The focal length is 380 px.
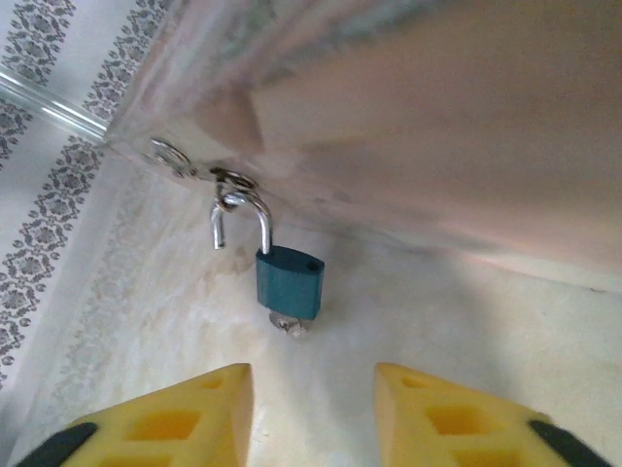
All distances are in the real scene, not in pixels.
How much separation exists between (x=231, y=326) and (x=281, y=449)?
7.4cm

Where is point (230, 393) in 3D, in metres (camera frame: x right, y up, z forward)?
(-0.016, -0.030, 0.074)

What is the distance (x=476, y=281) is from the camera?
10.7 cm

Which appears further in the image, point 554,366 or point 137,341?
point 137,341

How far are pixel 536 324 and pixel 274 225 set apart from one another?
0.457 feet

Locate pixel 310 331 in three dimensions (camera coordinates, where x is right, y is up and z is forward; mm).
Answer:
(0, -37, 151)

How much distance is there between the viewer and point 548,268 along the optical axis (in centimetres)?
9.1

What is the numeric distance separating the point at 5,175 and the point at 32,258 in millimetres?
154

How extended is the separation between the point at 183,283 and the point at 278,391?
146 millimetres

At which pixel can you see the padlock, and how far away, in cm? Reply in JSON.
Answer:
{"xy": [289, 280], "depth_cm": 13.2}

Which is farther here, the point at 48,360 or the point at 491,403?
the point at 48,360

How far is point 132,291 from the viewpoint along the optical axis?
0.361 meters

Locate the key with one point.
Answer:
[290, 324]

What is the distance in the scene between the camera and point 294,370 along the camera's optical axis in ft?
0.490

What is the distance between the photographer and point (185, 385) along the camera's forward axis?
78mm

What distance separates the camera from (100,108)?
74.8 cm

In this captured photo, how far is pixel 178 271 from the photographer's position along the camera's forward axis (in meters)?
0.289

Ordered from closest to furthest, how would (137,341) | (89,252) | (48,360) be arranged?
(137,341)
(48,360)
(89,252)

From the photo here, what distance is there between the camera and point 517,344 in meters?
0.093
